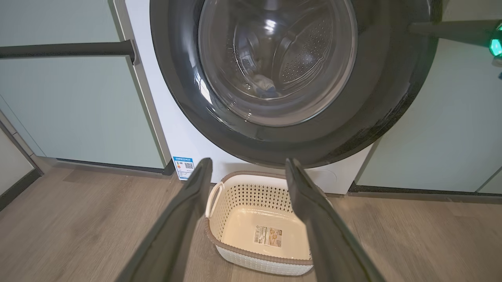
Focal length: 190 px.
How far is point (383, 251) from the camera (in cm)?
52.9
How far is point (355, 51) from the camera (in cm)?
35.6
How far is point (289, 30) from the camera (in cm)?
38.9
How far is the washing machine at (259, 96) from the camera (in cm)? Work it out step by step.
Physical size ~ 57.8 cm
Opposite edges: (152, 96), (414, 96)
Apparent size = 414 - 152 = 262 px
Distance from the camera = focal length * physical size / apparent size = 190 * 57.8 / 262 = 41.9 cm
